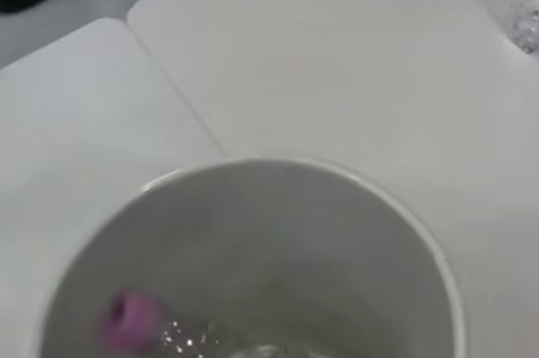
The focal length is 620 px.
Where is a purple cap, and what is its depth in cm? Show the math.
Pixel: (130, 322)
Opposite edges: (124, 348), (140, 293)
Size in pixels = sqrt((140 - 124)^2 + (348 - 293)^2) = 57 px
Actual size ≈ 3.4 cm
Depth = focal length * actual size / size in pixels = 620 * 3.4 / 57 = 37.0 cm
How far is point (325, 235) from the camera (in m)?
0.366
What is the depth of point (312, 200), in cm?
34.8
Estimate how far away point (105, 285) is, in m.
0.349
